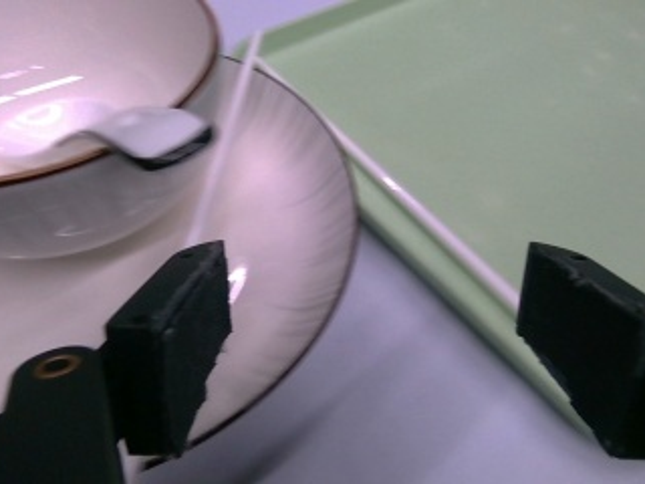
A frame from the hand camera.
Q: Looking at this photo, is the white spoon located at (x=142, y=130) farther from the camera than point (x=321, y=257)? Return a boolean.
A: False
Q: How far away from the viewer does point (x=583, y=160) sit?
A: About 9.1 inches
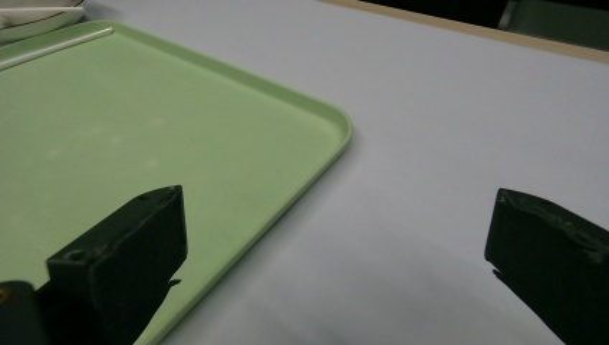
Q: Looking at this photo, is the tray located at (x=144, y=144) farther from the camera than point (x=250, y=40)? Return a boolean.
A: False
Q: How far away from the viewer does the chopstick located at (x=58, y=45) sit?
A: About 13.7 inches
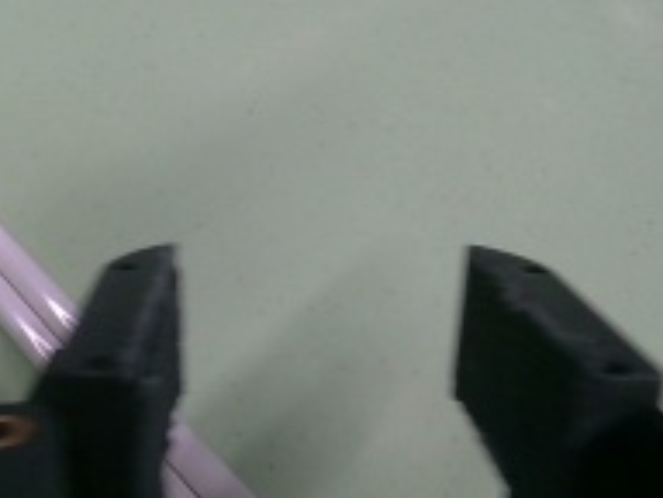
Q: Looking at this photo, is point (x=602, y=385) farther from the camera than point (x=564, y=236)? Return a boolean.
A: False
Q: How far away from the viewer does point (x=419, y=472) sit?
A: About 5.4 inches
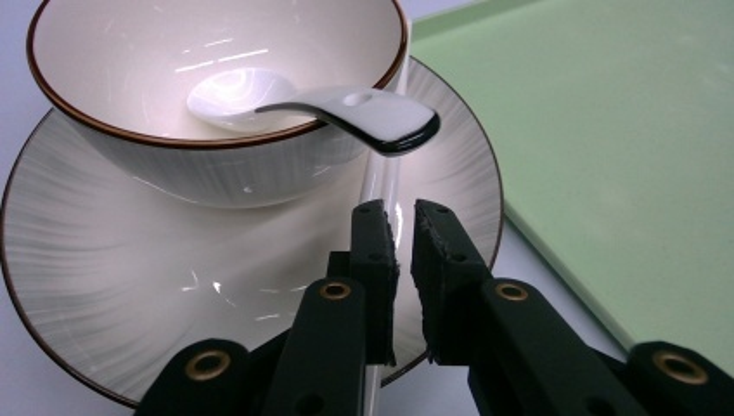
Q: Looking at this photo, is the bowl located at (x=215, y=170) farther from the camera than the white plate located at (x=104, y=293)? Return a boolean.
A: False
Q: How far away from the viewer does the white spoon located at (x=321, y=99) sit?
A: About 3.7 inches
